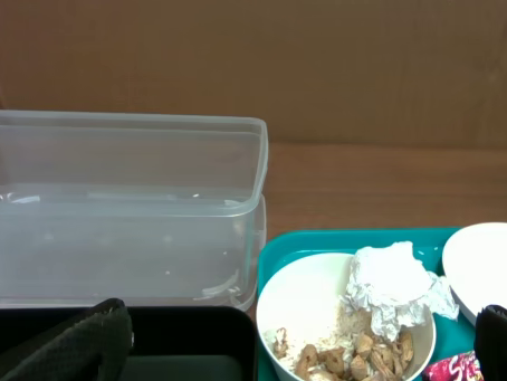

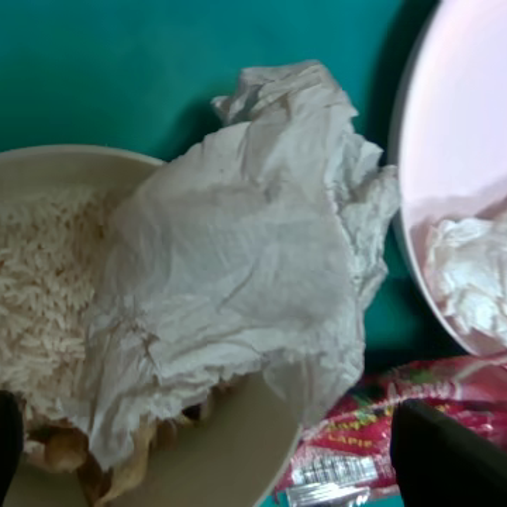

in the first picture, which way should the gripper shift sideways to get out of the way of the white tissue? left
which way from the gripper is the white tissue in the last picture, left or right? right
